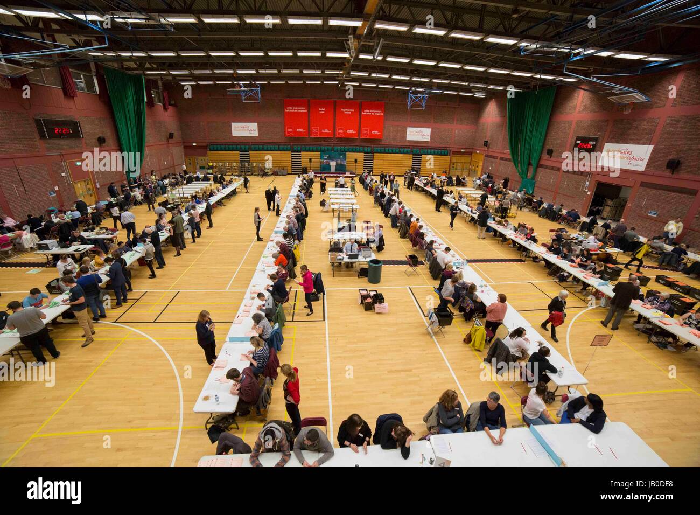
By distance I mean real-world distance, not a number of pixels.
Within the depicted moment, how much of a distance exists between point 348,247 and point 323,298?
2.52m

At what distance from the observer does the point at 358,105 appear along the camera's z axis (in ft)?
109

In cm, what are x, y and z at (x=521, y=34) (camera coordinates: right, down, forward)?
(707, -918, 1262)

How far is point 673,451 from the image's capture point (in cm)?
550

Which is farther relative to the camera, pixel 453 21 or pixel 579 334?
pixel 453 21

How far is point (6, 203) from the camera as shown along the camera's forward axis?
13891mm

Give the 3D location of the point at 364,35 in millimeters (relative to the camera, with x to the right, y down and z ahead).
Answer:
(641, -9620, 13250)

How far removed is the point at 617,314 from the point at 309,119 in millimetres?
31911

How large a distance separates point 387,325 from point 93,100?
937 inches

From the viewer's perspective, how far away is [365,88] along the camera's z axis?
1259 inches

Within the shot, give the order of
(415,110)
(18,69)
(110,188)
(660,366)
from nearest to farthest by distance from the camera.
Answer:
1. (660,366)
2. (18,69)
3. (110,188)
4. (415,110)

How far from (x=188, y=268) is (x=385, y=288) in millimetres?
7957

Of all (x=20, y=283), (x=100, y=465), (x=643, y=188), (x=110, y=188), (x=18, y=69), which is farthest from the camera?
(x=110, y=188)

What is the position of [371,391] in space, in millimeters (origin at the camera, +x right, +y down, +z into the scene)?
(470, 2884, 6594)

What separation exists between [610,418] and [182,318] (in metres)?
10.7

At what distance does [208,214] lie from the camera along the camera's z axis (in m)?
16.8

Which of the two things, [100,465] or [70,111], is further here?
[70,111]

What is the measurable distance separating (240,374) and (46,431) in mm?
3684

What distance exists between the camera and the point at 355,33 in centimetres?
1385

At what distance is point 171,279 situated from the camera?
11.5m

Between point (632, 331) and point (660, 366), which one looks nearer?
point (660, 366)

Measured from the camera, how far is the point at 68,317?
884cm

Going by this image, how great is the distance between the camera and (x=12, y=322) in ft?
21.0
